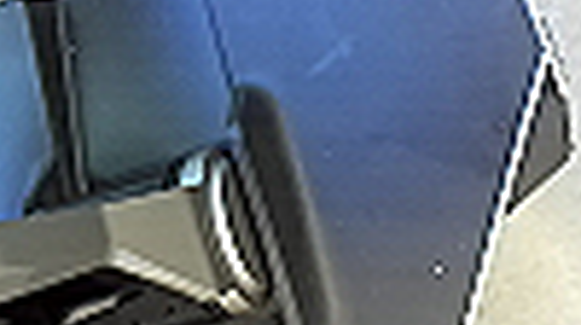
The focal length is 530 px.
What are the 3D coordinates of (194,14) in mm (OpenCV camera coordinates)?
(-87, -134, 476)

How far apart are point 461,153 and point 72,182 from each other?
343mm

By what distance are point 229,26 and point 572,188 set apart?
1.465ft

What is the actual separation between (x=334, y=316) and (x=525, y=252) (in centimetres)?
36.4

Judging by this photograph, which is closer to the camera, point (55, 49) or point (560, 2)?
point (55, 49)

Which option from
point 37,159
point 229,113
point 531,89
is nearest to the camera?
point 531,89

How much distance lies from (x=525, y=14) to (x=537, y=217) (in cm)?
34.3

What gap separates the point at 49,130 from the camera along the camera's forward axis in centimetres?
48.6

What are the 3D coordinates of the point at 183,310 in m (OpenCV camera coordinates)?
(-0.065, 0.090, 0.310)

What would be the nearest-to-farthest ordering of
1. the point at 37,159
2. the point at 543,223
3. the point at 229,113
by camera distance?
the point at 229,113
the point at 37,159
the point at 543,223

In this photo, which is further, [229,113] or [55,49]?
[55,49]

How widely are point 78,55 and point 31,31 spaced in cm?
4.8

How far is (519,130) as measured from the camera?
1.175 feet

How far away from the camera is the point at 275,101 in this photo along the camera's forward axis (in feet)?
1.341

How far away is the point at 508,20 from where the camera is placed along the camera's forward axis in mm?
372

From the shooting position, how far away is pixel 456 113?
37.4cm

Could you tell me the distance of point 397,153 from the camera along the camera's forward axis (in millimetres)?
379

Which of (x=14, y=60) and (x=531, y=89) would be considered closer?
(x=531, y=89)

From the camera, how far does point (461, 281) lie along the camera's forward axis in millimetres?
353

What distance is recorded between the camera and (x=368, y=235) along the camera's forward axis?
37.5 centimetres

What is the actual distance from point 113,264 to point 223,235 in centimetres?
9.7

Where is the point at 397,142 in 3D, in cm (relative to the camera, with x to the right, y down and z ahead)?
(7.6, -1.4, 38.1)

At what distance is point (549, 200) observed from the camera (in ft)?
2.080
